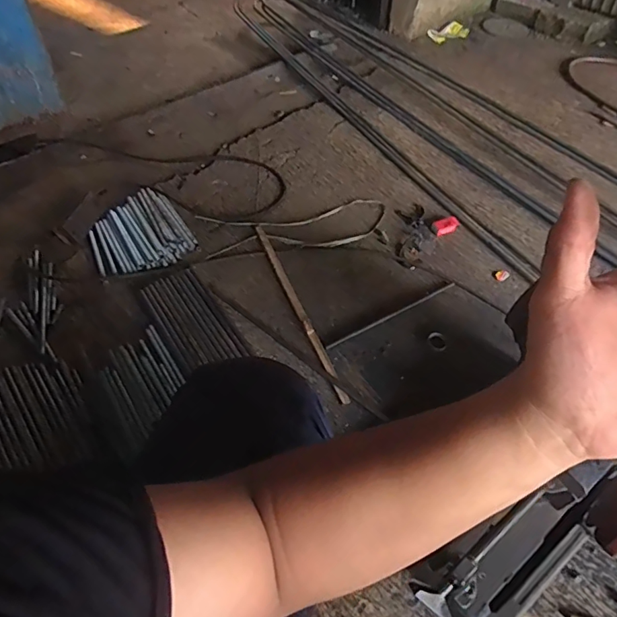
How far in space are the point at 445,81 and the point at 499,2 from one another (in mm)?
638

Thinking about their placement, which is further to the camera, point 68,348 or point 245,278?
point 245,278

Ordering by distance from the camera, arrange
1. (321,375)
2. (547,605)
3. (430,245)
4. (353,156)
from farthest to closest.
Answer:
(353,156)
(430,245)
(321,375)
(547,605)

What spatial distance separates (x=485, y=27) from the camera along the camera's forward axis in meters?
1.906

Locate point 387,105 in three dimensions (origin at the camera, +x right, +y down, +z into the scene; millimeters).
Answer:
(258, -665, 1562)

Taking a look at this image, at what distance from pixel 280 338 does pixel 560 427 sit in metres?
0.779

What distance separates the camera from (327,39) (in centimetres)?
185.4

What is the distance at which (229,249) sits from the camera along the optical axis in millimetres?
1146

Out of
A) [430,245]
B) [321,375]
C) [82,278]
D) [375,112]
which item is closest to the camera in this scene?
[321,375]

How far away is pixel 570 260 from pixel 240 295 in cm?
87.9

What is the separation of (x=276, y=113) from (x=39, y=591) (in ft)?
4.966

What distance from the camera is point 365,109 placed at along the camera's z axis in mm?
1530

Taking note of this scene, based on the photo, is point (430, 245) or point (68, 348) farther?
point (430, 245)

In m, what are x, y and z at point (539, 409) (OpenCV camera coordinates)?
(0.119, 0.052, 0.244)

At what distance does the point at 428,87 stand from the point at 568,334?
5.259 ft

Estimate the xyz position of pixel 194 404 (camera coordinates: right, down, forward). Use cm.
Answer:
(-10.7, 9.0, 44.0)

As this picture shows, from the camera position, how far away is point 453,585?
2.095 feet

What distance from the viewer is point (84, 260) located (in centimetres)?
110.4

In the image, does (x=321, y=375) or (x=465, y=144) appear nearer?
(x=321, y=375)

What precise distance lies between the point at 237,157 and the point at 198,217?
26.7cm

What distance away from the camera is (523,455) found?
0.250 metres

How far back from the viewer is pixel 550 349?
0.230 metres

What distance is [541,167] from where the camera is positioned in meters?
1.338
